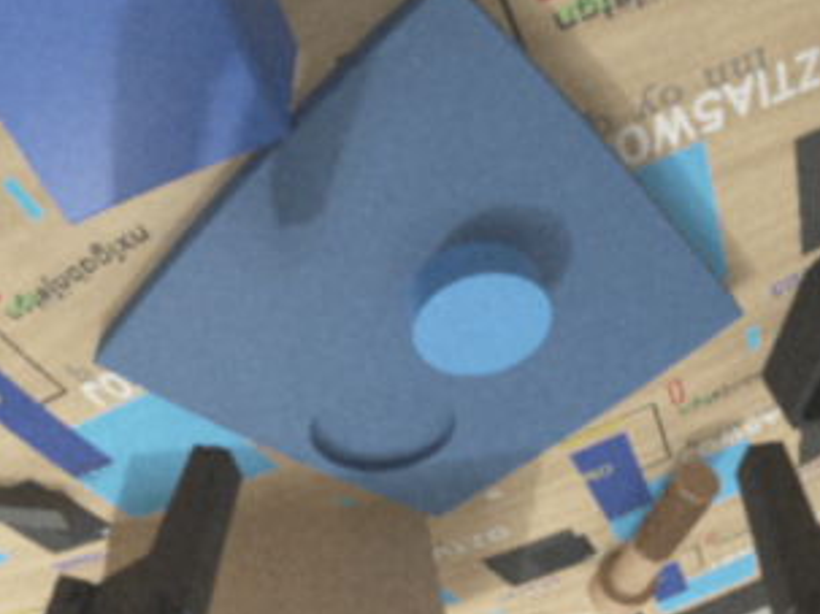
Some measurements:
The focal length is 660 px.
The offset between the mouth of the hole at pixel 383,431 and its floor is 0.004 meters.
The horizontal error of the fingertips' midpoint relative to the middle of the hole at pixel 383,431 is 0.053 meters.
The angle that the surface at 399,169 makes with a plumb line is 90°.
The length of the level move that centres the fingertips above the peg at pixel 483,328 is 0.007 meters.
